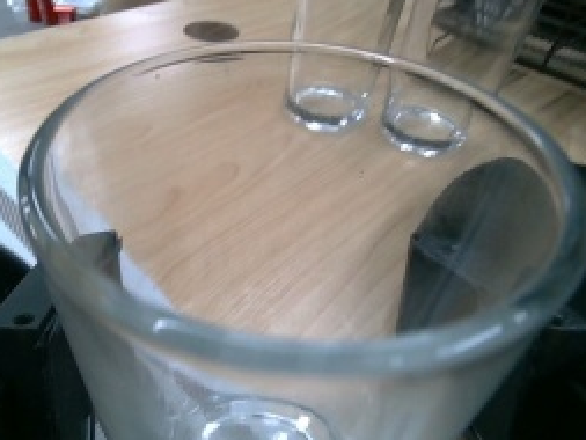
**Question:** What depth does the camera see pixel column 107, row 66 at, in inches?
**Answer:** 14.4

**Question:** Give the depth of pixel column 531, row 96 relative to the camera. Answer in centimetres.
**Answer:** 41.1

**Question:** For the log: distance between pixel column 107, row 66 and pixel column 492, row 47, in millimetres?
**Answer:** 256

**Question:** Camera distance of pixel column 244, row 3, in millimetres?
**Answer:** 504

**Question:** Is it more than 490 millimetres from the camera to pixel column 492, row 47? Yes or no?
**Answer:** No.

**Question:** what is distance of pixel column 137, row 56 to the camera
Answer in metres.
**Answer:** 0.383

